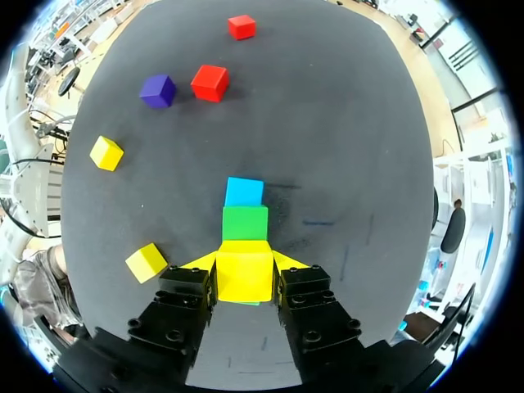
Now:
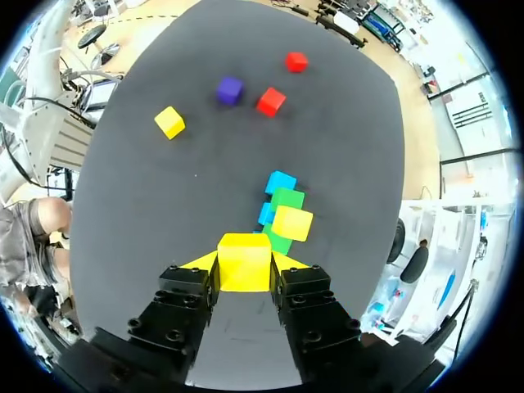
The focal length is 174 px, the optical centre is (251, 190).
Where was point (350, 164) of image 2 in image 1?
[350, 131]
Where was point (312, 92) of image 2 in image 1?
[269, 54]
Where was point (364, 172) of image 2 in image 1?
[374, 136]
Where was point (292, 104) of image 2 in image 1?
[243, 75]
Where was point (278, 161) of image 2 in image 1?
[238, 156]
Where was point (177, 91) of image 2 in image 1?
[114, 115]
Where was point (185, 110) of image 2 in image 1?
[119, 134]
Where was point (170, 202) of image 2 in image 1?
[129, 240]
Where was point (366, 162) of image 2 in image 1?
[372, 122]
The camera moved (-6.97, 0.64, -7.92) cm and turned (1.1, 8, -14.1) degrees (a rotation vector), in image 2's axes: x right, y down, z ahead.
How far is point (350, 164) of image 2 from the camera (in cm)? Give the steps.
In image 1: (350, 131)
Lens distortion: too large to triangulate
Depth by eye ~ 27.3 cm
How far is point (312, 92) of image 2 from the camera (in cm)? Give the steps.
In image 1: (269, 54)
Lens distortion: too large to triangulate
Depth by eye ~ 27.1 cm
